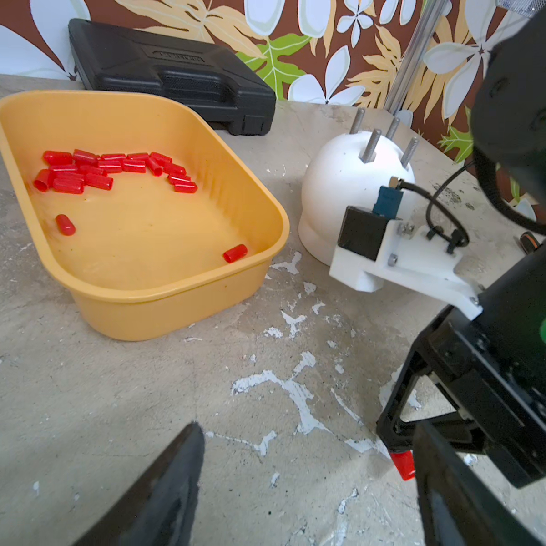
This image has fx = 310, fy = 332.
Prompt: What is the lateral distance, with direction, from the gripper tips to the yellow tray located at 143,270?
[A] right: 14 centimetres
[B] left: 14 centimetres
Response: [B]

Prompt: How far away from the fingertips is the protruding screw located at 367,156?
[A] 23 centimetres
[B] 91 centimetres
[C] 46 centimetres
Response: [A]

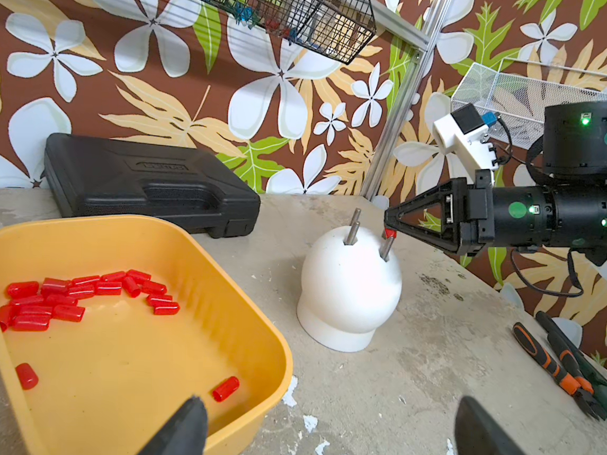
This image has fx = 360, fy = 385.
Prompt: What is the lateral distance, with direction, from the gripper tips to the yellow tub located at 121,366?
[A] right: 17 centimetres
[B] left: 17 centimetres
Response: [B]

Prompt: How far away from the fingertips is the black case located at 177,185?
[A] 10 centimetres
[B] 92 centimetres
[C] 44 centimetres
[D] 21 centimetres
Response: [C]

